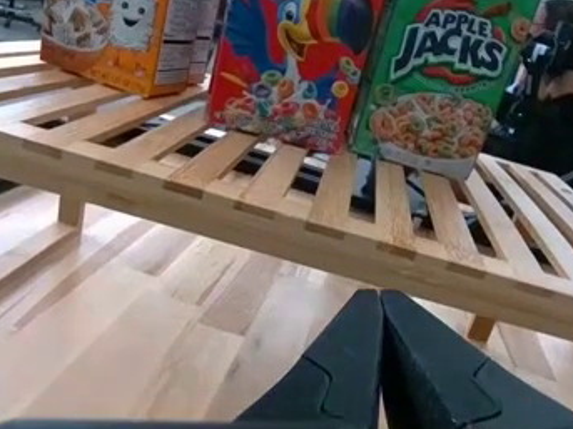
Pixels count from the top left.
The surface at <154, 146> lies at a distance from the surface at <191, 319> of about 22 cm.
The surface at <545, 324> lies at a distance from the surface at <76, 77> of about 27 cm.
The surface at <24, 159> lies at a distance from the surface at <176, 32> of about 13 cm.
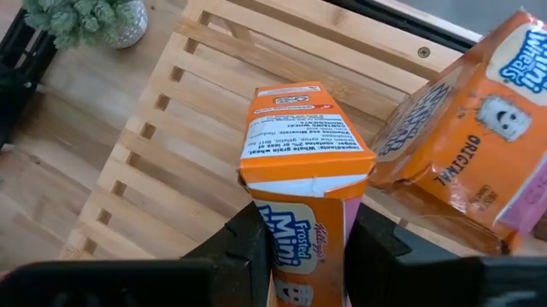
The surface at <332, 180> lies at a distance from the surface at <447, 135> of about 5 cm.
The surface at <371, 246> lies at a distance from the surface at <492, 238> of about 5 cm.
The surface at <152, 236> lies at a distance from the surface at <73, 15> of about 26 cm.
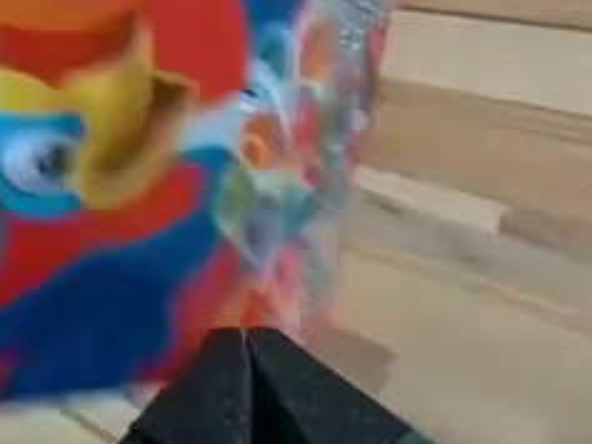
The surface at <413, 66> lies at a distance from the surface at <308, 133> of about 3 cm.
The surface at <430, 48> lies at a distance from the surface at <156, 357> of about 7 cm.
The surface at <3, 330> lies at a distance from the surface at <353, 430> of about 4 cm.
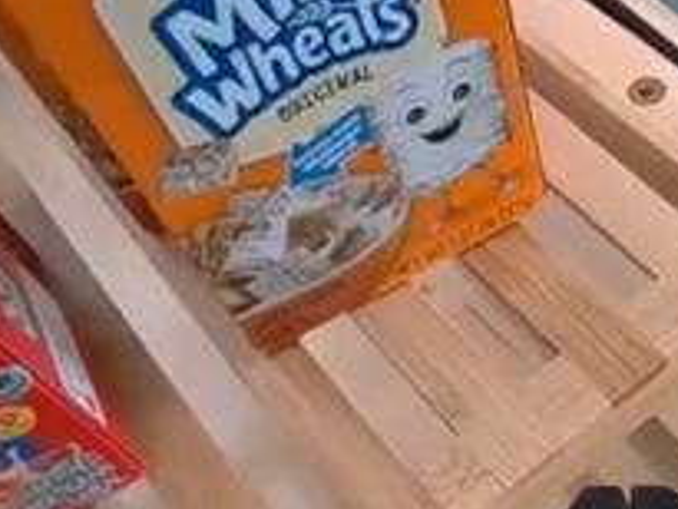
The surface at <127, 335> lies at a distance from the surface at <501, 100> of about 10 cm.
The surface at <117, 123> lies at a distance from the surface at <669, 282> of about 11 cm.
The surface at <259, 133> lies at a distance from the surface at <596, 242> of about 8 cm.
